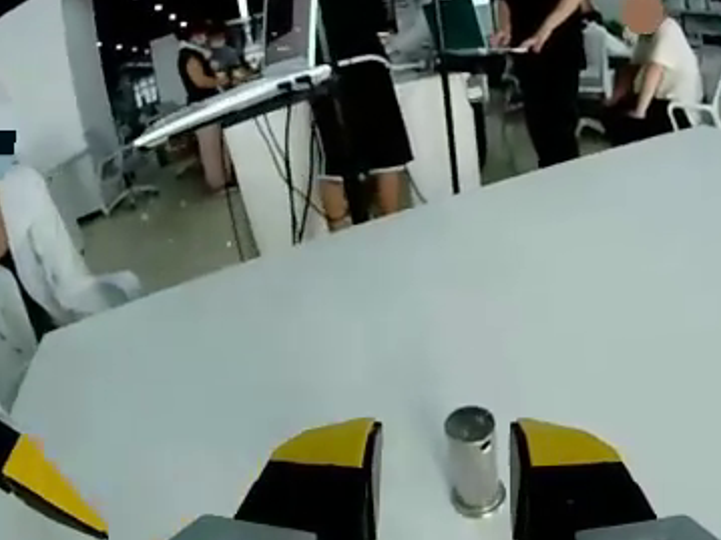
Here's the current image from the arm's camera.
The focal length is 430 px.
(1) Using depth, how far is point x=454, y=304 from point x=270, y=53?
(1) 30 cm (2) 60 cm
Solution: 2
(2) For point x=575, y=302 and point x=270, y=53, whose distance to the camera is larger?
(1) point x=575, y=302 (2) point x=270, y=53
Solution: 2
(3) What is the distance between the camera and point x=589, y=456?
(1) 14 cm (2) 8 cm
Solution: 2
